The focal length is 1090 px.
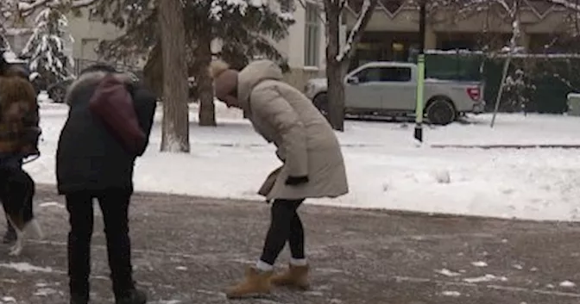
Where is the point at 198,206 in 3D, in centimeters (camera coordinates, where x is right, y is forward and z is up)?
(-100, 1192, -59)

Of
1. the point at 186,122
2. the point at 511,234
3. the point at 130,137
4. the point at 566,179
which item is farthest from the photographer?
the point at 186,122

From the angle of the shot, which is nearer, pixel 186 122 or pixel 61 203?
pixel 61 203

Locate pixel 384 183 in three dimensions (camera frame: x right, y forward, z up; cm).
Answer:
(109, 1277, -37)

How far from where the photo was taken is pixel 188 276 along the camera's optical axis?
7.75 metres

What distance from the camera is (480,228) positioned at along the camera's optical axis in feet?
34.7

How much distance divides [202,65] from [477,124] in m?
8.38

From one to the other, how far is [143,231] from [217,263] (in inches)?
69.3

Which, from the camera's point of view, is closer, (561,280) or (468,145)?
(561,280)

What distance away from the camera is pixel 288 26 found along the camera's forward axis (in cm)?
2594

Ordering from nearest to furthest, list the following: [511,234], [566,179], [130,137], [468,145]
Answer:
[130,137] < [511,234] < [566,179] < [468,145]

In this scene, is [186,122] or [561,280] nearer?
[561,280]

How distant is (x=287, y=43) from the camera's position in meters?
45.1

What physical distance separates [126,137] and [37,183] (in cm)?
800

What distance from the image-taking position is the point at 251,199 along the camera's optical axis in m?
12.7

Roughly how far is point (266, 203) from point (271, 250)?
516cm

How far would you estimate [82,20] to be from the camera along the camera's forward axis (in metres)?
49.3

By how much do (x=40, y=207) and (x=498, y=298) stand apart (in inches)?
228

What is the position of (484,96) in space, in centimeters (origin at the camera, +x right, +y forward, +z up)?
(624, 3586, 176)

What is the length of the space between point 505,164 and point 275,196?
28.6 feet

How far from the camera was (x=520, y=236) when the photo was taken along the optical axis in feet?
33.1

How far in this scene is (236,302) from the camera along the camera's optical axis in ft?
22.5

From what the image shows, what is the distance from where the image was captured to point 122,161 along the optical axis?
618 cm
